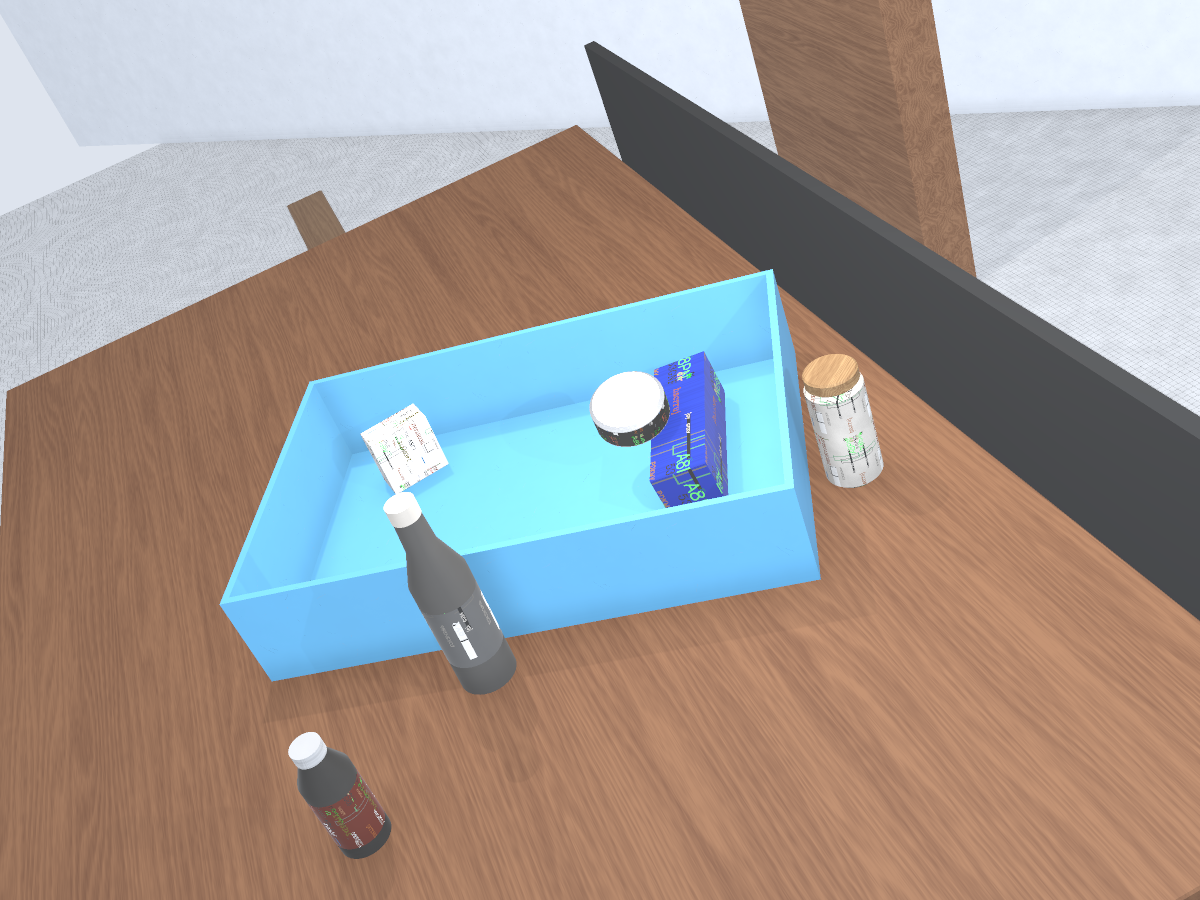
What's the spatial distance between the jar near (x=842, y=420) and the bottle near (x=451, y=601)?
Approx. 0.43 m
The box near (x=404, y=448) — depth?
Approx. 1.58 m
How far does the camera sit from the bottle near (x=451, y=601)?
Approx. 1.21 m
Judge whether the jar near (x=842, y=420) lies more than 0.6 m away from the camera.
Yes
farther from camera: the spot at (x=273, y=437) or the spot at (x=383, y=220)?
The spot at (x=383, y=220)
